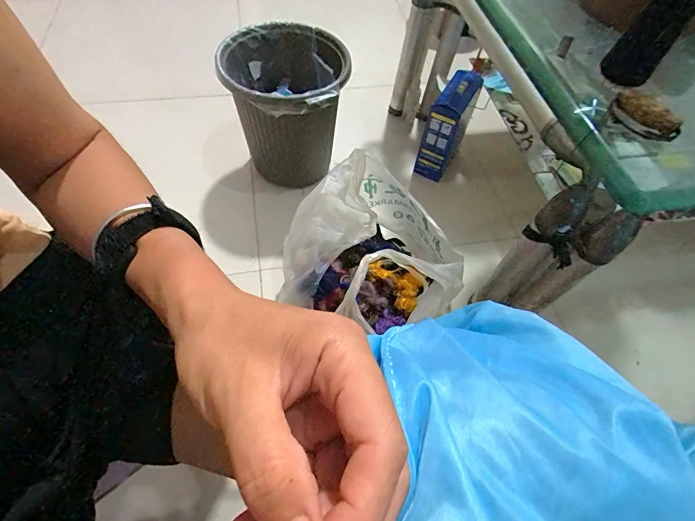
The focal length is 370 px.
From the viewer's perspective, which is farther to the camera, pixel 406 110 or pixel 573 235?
pixel 406 110

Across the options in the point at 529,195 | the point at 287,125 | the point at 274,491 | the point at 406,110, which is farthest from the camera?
the point at 406,110

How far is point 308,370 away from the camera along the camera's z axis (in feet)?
0.444

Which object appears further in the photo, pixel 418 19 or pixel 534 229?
pixel 418 19

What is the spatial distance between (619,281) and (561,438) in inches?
33.22

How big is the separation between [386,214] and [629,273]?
56.5 centimetres

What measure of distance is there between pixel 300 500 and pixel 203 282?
0.105 metres

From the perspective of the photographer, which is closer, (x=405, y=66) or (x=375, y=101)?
(x=405, y=66)

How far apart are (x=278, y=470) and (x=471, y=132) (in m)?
1.138

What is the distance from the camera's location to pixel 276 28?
0.764 m

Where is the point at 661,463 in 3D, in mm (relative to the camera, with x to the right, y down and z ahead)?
(123, 80, 144)

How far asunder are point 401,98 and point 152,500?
102.7cm

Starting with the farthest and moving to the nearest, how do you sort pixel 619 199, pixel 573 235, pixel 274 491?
1. pixel 573 235
2. pixel 619 199
3. pixel 274 491

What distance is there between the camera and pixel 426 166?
90.5 cm

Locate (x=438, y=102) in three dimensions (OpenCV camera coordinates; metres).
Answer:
(0.204, -0.354, 0.823)

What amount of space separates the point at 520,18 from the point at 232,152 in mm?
733

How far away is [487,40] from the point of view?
580mm

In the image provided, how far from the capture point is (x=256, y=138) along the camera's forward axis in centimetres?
75.2

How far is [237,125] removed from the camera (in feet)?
3.138

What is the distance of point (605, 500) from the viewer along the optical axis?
13.2cm

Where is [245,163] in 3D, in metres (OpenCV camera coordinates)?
(-0.279, -0.265, 1.002)

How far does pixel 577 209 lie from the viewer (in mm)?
465

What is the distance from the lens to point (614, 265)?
2.669 ft
